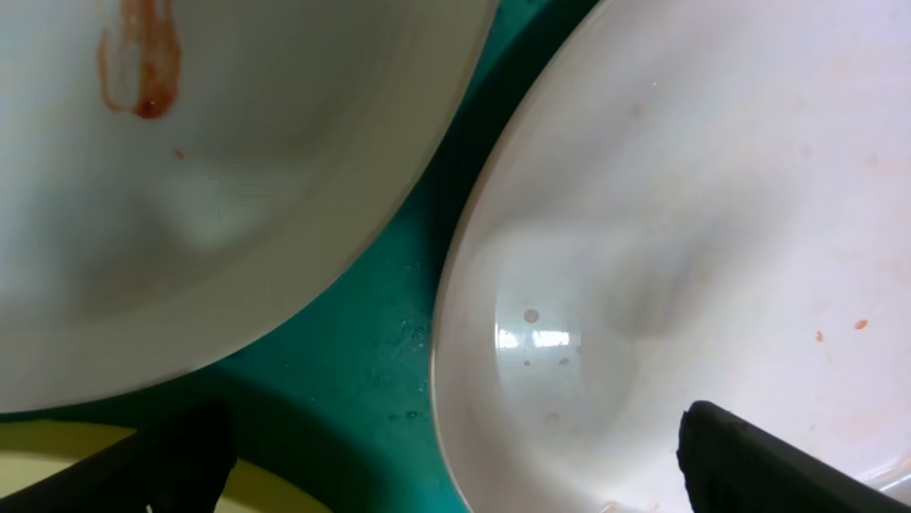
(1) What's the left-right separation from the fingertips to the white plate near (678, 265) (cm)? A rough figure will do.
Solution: 5cm right or so.
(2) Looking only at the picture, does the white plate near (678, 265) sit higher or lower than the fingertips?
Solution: In the picture, the white plate near (678, 265) appears higher than the fingertips.
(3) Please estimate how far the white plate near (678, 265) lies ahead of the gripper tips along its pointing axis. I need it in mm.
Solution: Something like 25mm.
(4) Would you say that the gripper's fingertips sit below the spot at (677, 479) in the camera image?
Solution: No.
